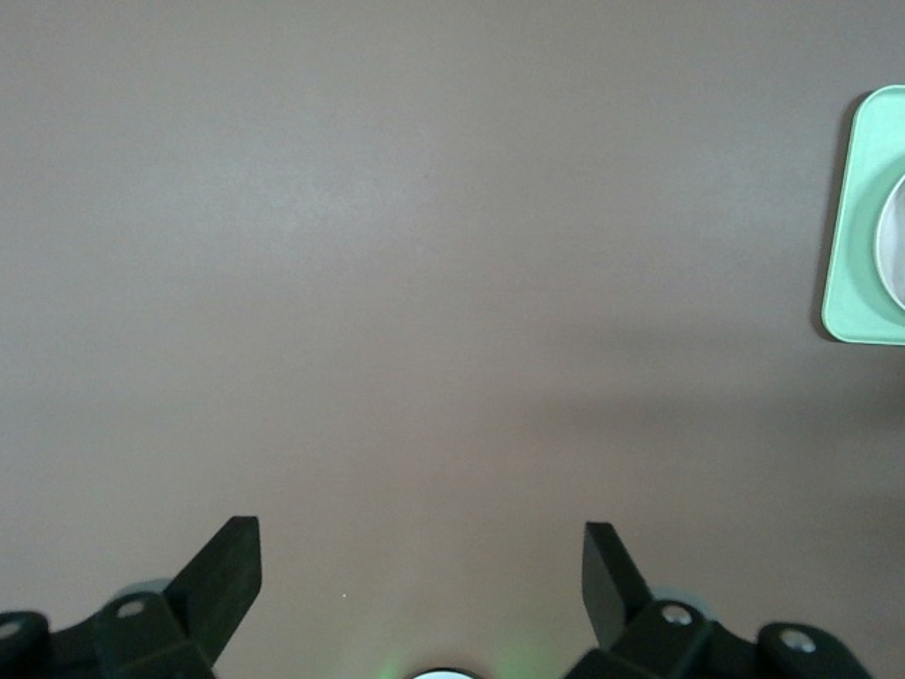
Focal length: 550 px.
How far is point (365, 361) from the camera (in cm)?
62.2
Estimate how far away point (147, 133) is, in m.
0.592
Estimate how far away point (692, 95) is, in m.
0.570
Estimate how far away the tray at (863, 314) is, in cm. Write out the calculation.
True span ≈ 25.2 cm
Opposite edges: (863, 102), (863, 343)
Span in the image = 343 − 102 = 241 px
Depth = focal length × true span / span in the image = 550 × 25.2 / 241 = 57.5 cm
